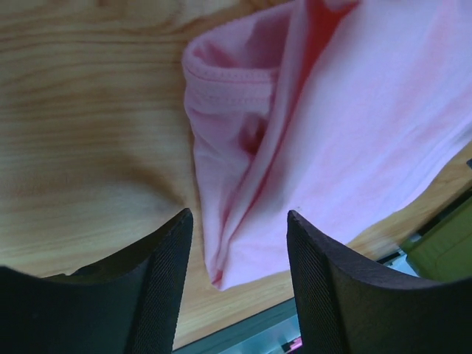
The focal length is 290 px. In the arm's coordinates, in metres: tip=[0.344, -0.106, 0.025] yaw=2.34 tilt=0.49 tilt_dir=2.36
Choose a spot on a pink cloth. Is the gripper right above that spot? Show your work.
Pink cloth: pixel (328, 114)
Where the gripper would land: (234, 211)
Gap right in the image ≈ 0.039 m
Gap up in the image ≈ 0.056 m
Image right, in the arm's axes = (cos(yaw), sin(yaw)) = (cos(2.34), sin(2.34)) = (-0.696, 0.718)
Image up, in the arm's axes = (-sin(yaw), cos(yaw)) = (-0.718, -0.696)
Move = gap right × image right + gap up × image up = 0.039 × (-0.696, 0.718) + 0.056 × (-0.718, -0.696) = (-0.067, -0.011) m
Target = tip + move = (0.344, -0.106) + (-0.067, -0.011) = (0.277, -0.117) m
Distance to move = √((-0.067)² + (-0.011)²) = 0.068 m
Lined up (within 0.02 m)? 0.068 ≥ 0.02, so no
